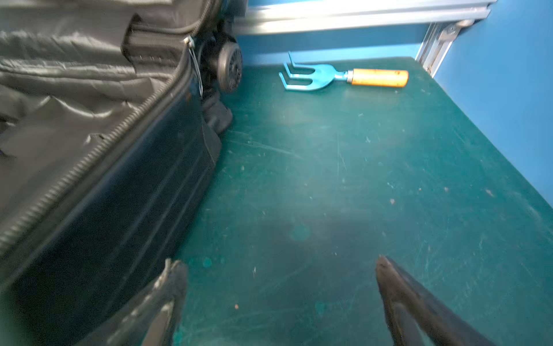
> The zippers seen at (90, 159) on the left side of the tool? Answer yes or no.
Yes.
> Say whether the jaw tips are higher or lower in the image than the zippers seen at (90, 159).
Lower.
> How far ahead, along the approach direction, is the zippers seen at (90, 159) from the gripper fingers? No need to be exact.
0.02 m.
